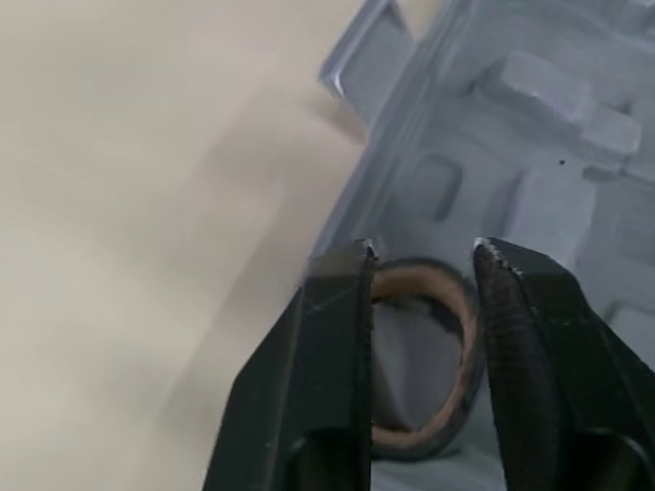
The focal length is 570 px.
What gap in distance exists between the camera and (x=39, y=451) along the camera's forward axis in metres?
0.128

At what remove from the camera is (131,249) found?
0.497ft

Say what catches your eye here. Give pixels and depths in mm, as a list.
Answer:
- brown tape roll (418, 368): 131 mm

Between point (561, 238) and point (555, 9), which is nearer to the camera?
point (561, 238)

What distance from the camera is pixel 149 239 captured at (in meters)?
0.153

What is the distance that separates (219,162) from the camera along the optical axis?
0.166 m

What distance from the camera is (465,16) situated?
0.629 ft

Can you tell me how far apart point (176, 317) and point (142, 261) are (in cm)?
1.8

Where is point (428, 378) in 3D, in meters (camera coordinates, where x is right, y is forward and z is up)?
(0.023, 0.130, -0.030)

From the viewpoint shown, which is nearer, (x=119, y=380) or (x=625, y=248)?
(x=119, y=380)

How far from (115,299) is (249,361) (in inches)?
3.38

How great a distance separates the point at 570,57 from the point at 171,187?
0.470 feet

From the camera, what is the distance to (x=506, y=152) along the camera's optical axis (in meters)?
0.167

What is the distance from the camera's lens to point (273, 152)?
0.552 ft

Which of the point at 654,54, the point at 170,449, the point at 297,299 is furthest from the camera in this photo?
the point at 654,54

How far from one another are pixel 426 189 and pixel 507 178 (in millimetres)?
25

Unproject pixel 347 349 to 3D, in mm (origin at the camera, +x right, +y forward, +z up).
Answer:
(2, 67, -12)

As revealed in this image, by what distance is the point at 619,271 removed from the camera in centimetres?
15.2
